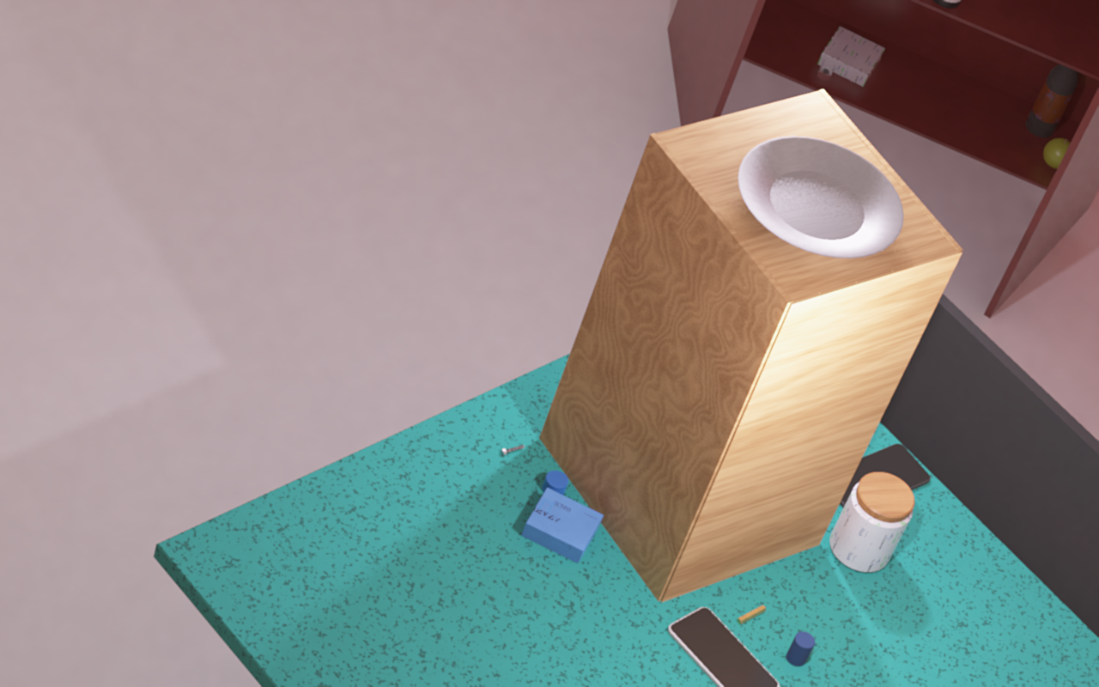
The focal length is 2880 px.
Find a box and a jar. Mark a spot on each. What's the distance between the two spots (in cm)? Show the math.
Box: pixel (562, 525), depth ≈ 388.2 cm
Jar: pixel (872, 522), depth ≈ 392.3 cm
Difference in the image plane ≈ 42.2 cm
Depth difference = 392.3 − 388.2 = 4.1 cm
Distance = √(difference in the image plane² + depth difference²) = √(42.2² + 4.1²) = 42.4 cm
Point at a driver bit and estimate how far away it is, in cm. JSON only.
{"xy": [751, 614], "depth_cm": 388.3}
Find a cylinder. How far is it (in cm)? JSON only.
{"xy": [800, 648], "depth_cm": 382.5}
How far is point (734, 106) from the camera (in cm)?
565.0
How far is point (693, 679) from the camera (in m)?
3.792
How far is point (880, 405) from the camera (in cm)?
379.7
